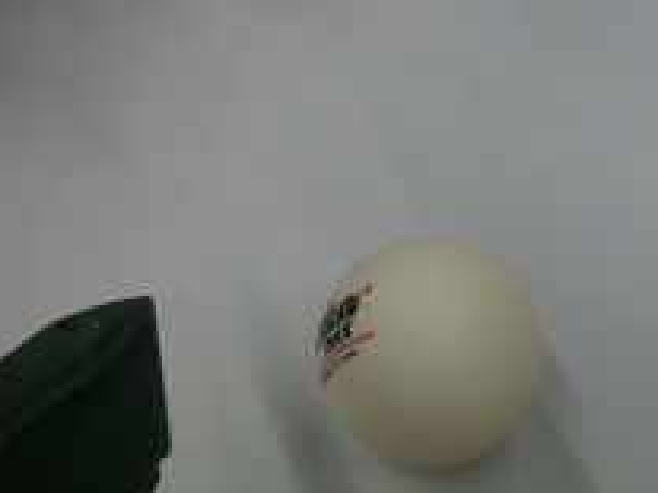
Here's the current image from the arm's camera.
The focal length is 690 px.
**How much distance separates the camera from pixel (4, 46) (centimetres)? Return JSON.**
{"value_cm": 20}

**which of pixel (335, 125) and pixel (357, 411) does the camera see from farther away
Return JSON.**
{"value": "pixel (335, 125)"}

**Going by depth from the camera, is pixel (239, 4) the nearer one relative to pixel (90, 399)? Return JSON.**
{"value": false}

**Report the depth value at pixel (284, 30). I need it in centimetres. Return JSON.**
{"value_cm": 19}

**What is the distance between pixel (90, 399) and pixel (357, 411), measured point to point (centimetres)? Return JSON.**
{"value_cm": 5}

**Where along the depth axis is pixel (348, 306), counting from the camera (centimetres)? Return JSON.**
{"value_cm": 11}

